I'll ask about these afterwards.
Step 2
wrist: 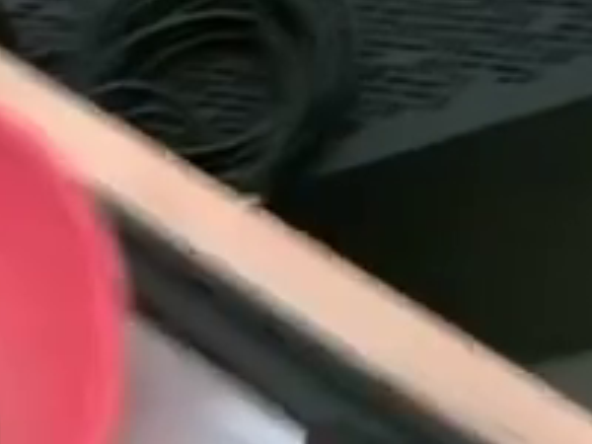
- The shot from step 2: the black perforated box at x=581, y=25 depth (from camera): 24.8 inches
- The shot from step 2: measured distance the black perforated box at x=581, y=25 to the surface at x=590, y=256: 9.1 inches
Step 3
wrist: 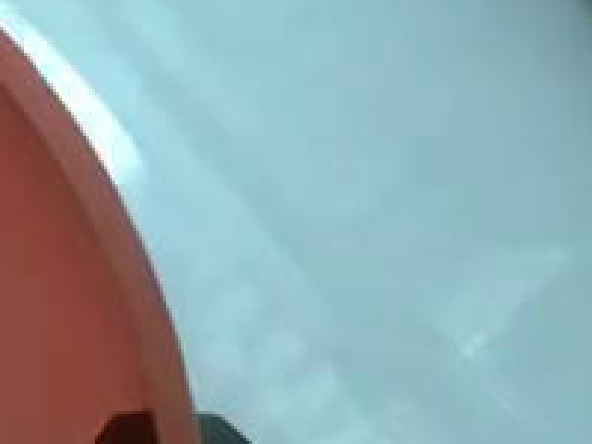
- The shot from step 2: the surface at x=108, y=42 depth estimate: 24.6 inches
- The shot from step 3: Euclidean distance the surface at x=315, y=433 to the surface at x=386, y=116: 3.8 inches
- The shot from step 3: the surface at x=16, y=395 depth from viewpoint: 5.0 inches
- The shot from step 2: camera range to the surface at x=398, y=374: 10.2 inches
